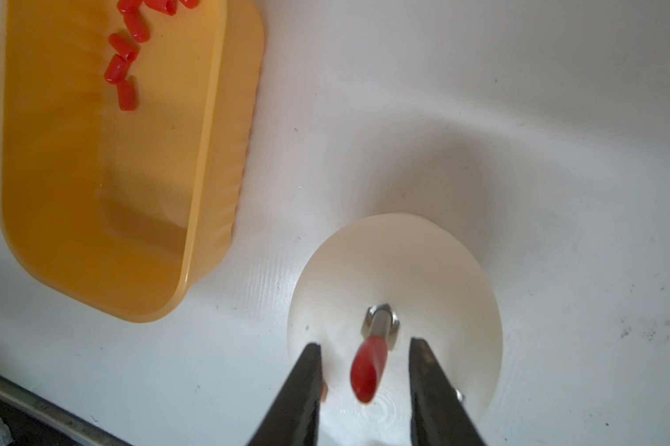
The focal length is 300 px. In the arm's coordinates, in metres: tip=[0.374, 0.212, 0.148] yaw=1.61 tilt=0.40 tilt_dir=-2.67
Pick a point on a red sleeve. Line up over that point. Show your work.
Red sleeve: pixel (365, 367)
Going straight down, the gripper lands at: (362, 360)
Offset right in the picture ≈ 0.002 m
Offset up in the picture ≈ 0.001 m
Picture right, in the arm's axes = (cos(yaw), sin(yaw)) = (cos(1.61), sin(1.61)) = (-0.039, 0.999)
Picture up, in the arm's axes = (-sin(yaw), cos(yaw)) = (-0.999, -0.039)
Move = offset right * picture right + offset up * picture up = 0.002 * (-0.039, 0.999) + 0.001 * (-0.999, -0.039) = (-0.001, 0.002) m
Target = tip + move = (0.374, 0.212) + (-0.001, 0.002) = (0.373, 0.214) m
Length of the move = sqrt((-0.001)^2 + 0.002^2) = 0.002 m
Lined up before the move (within 0.02 m)? 0.002 < 0.02, so yes
